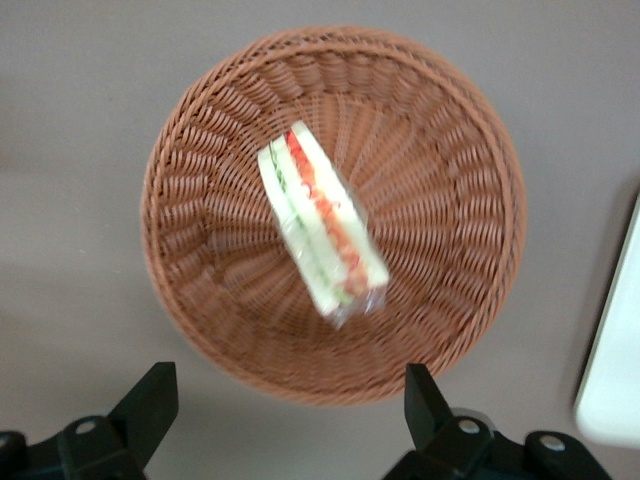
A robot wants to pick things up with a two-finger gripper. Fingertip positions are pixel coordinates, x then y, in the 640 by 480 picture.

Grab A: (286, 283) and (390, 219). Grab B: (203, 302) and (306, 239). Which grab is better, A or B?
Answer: A

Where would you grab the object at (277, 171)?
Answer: [[269, 245], [361, 183]]

